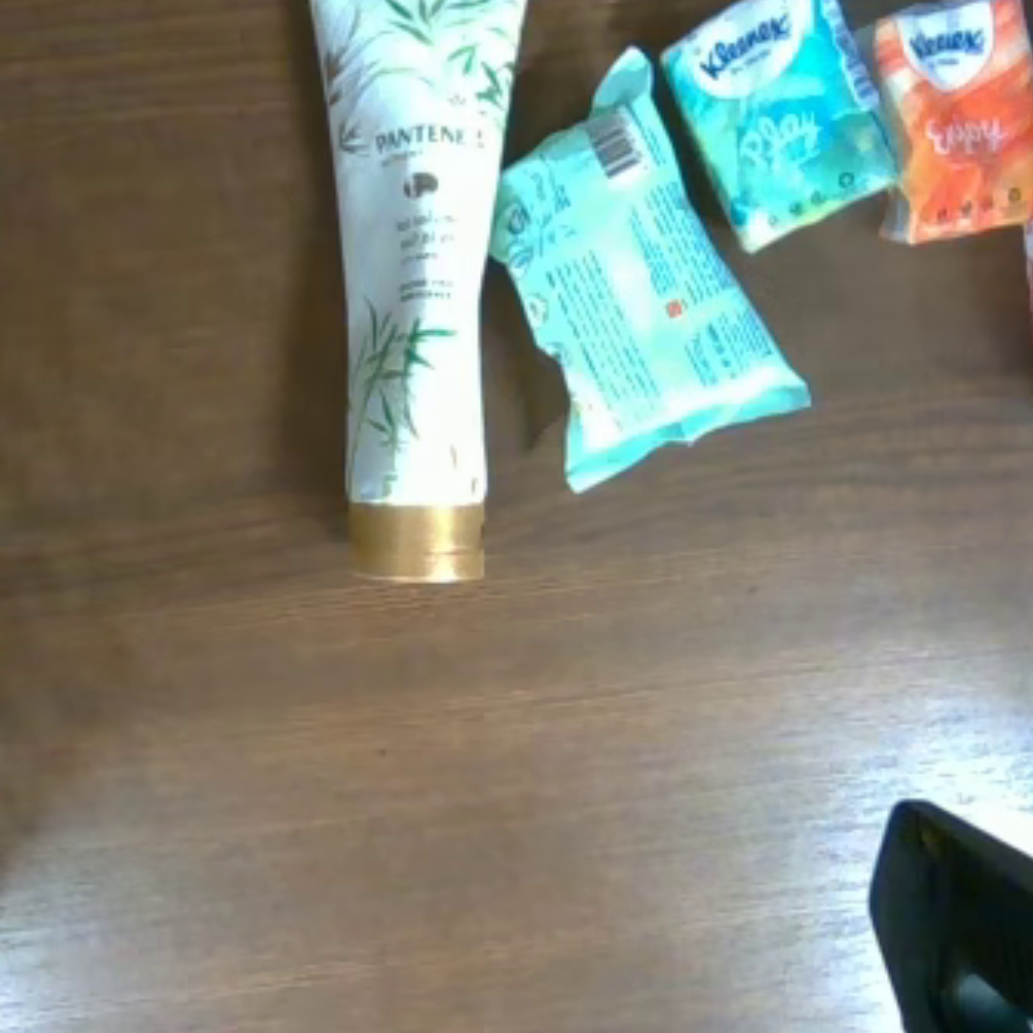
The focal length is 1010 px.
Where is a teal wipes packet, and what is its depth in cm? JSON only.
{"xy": [649, 328], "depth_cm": 32.8}
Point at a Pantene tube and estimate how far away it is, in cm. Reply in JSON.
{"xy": [417, 13], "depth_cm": 32.8}
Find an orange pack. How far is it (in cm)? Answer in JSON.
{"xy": [951, 47], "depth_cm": 32.7}
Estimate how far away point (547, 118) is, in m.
0.356
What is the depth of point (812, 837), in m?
0.398
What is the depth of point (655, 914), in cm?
40.3
